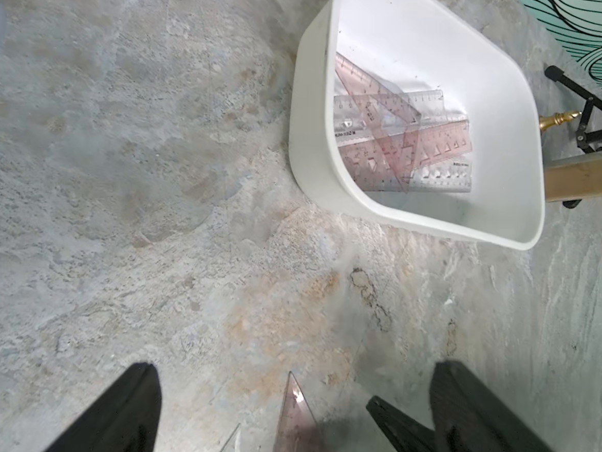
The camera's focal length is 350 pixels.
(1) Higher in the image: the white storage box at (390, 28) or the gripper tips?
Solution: the white storage box at (390, 28)
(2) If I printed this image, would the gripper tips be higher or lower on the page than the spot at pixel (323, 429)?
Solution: higher
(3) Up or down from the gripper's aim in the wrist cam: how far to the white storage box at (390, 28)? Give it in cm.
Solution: up: 6.6 cm
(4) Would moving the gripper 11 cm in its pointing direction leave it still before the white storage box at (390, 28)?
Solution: yes
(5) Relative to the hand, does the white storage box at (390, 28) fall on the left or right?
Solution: right
